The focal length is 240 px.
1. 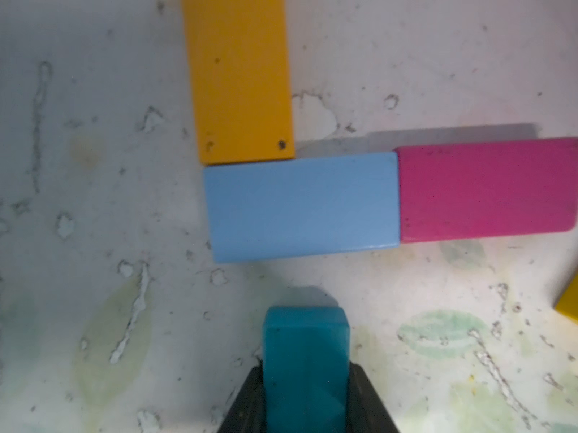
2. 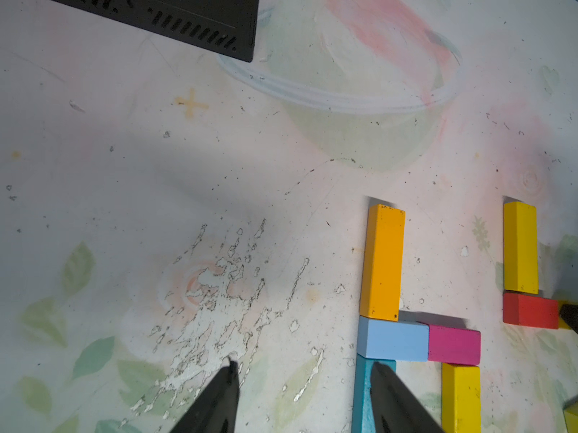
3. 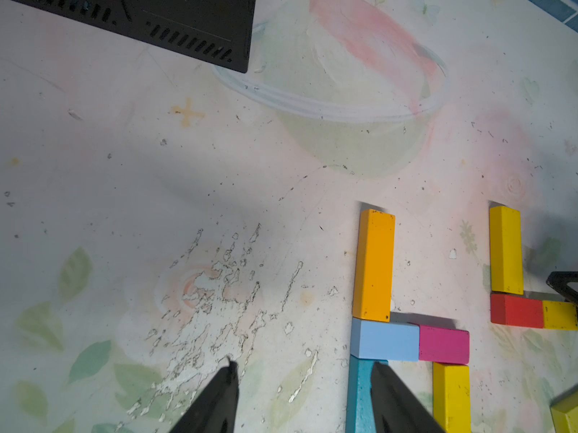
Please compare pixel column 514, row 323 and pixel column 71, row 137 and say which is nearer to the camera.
Pixel column 71, row 137 is in front.
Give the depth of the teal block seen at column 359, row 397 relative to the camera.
Approximately 0.184 m.
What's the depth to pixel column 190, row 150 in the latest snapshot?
Pixel column 190, row 150 in the latest snapshot sits about 0.198 m away.
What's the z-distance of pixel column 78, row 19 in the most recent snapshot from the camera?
0.192 m.
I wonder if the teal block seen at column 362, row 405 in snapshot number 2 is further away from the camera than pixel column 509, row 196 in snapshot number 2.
no
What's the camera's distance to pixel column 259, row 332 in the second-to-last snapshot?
Looks like 0.183 m.
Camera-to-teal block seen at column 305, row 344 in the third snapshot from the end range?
Depth: 0.076 m.
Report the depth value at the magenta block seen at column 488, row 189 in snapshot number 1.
Around 0.071 m.
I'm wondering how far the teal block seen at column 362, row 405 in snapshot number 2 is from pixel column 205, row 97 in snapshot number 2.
approx 0.256 m
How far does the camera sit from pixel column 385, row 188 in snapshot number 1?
Maybe 0.072 m.
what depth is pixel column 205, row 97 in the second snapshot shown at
It's roughly 0.199 m from the lens.
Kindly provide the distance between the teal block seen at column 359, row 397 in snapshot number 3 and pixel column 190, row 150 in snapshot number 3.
Around 0.226 m.
